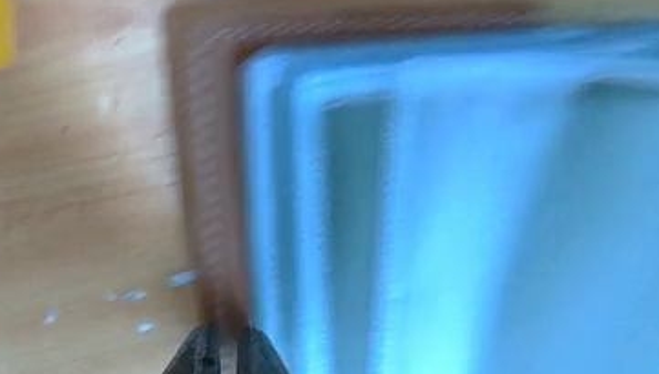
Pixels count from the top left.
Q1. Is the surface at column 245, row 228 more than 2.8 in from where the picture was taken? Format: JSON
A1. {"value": true}

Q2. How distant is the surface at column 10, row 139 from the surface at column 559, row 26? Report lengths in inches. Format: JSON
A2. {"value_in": 3.9}

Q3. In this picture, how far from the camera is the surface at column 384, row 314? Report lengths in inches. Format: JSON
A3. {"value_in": 6.1}

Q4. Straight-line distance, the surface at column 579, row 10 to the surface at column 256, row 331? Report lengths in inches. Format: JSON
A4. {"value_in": 3.4}

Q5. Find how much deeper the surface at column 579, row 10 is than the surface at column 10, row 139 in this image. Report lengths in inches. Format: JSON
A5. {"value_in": 1.4}

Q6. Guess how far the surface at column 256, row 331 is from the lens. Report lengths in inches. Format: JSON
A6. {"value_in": 5.6}

